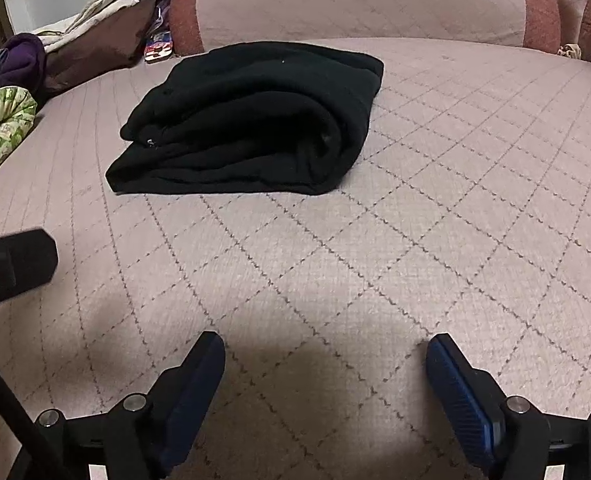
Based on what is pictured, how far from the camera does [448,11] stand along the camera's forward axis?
426 mm

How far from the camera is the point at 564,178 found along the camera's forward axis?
17.3 centimetres

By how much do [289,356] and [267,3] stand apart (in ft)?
1.99

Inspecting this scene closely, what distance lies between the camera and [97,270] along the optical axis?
0.18 meters

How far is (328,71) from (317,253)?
0.418 feet

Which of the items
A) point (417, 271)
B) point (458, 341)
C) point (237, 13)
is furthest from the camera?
point (237, 13)

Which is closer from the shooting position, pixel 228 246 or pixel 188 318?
pixel 188 318

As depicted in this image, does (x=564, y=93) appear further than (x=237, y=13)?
No

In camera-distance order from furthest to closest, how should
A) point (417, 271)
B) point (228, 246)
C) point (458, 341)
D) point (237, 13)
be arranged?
1. point (237, 13)
2. point (228, 246)
3. point (417, 271)
4. point (458, 341)

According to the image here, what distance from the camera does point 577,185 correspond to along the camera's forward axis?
166 millimetres

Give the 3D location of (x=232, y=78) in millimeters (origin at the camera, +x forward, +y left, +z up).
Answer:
(177, 39, 96)

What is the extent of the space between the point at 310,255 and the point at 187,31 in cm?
62.8

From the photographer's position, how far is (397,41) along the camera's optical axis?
0.41 metres

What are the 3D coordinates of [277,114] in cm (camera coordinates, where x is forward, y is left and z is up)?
(16.8, 1.1, 6.7)

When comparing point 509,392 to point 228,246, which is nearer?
point 509,392

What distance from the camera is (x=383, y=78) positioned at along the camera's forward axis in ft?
1.02

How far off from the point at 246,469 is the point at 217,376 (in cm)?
3.8

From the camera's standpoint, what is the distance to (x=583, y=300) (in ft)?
0.37

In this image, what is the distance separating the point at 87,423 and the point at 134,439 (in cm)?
2.1

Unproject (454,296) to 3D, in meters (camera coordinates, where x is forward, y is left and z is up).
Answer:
(0.134, -0.071, -0.025)

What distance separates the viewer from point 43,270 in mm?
87

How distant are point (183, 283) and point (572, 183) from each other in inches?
10.23

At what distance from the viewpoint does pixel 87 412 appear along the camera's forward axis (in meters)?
0.12
